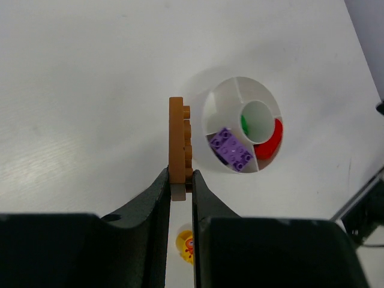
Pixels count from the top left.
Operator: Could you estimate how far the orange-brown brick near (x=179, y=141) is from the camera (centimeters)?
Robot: 14.1 centimeters
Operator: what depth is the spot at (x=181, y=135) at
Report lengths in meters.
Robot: 0.143 meters
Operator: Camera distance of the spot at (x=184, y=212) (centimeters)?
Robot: 39.9 centimeters
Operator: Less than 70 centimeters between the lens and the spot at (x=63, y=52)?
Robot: Yes
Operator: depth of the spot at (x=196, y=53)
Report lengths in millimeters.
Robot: 433 millimeters
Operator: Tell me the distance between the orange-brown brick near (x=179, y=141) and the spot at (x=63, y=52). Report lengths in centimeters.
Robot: 30.1 centimeters
